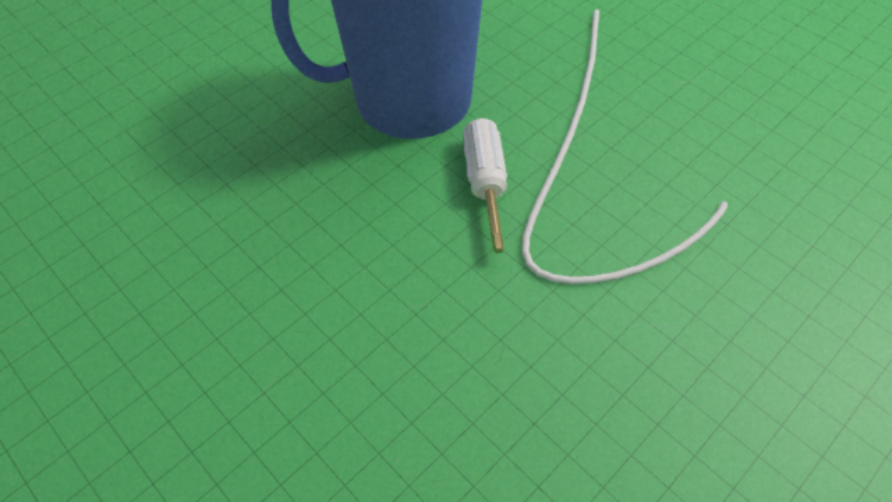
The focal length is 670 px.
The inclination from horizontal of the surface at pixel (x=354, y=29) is 86 degrees.
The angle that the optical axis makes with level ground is 56 degrees.
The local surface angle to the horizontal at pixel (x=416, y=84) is 86 degrees.
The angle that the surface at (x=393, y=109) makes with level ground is 86 degrees.
